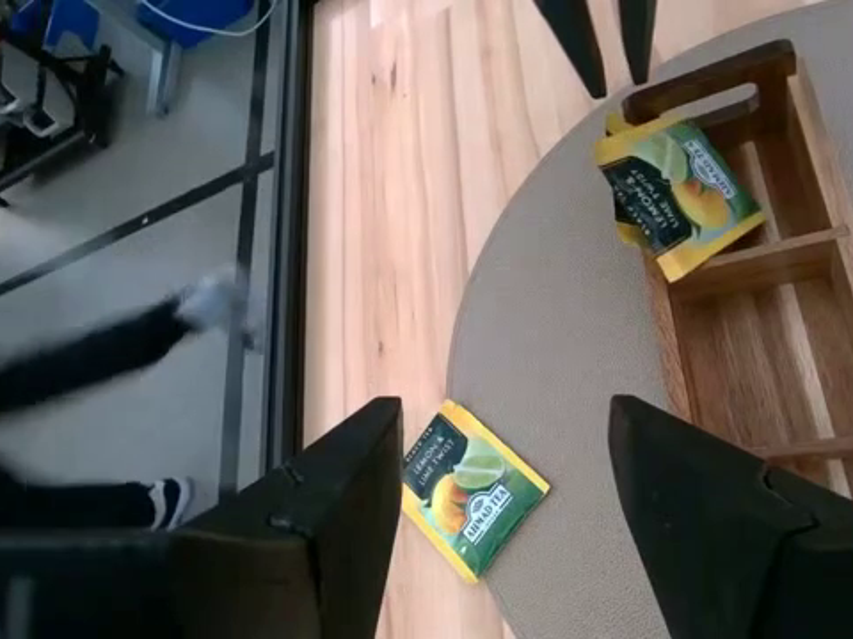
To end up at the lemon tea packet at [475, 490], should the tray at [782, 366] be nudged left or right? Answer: left
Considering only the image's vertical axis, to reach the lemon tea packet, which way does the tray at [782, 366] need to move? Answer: down
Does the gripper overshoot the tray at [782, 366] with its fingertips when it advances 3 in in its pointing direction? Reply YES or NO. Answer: NO
